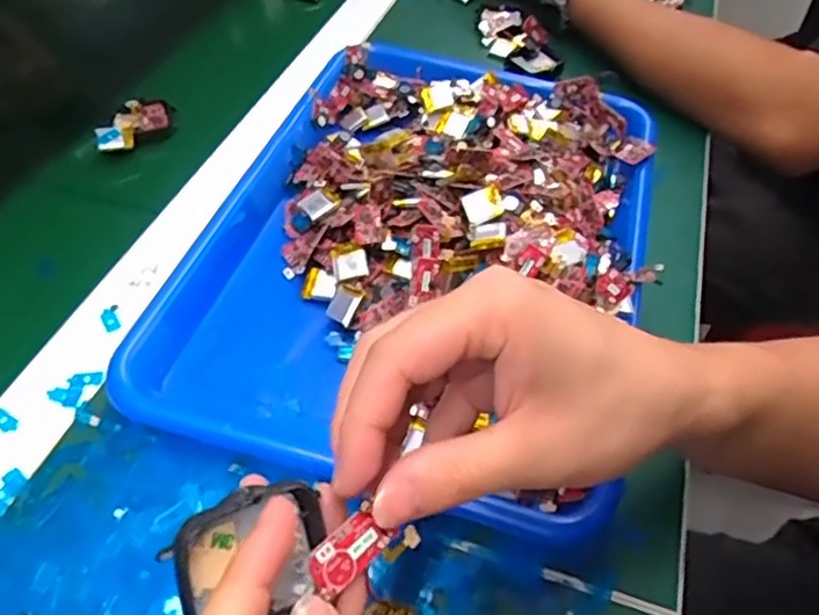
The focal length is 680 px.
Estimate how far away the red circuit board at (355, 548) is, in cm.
20.9
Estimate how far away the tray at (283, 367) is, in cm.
41.6
